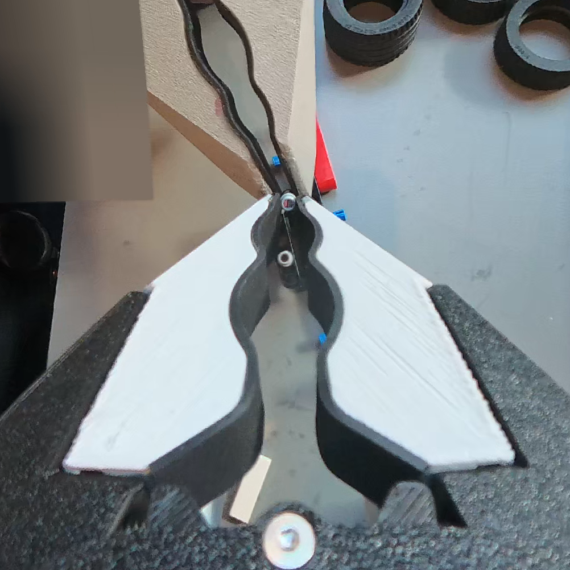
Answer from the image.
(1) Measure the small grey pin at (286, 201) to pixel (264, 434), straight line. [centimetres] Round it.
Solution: 10 centimetres
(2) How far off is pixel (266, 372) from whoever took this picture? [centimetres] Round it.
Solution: 19 centimetres
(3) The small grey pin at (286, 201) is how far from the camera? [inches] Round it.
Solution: 5 inches
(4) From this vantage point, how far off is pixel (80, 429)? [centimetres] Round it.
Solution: 7 centimetres
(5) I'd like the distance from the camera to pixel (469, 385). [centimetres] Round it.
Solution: 8 centimetres
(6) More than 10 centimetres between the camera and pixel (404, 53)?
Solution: yes
